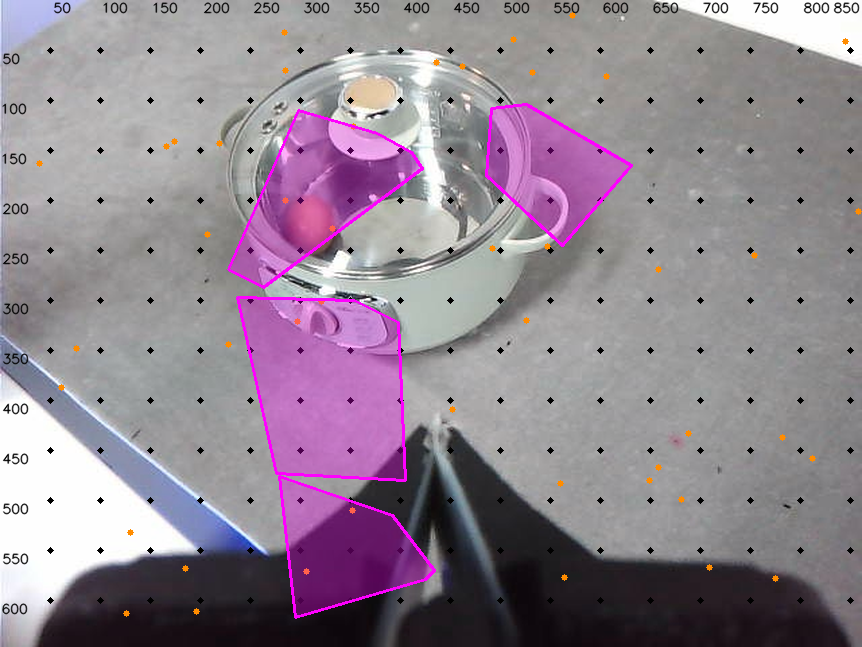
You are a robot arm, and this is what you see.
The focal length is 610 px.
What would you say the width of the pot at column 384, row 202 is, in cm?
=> I'd put it at 23.3 cm.
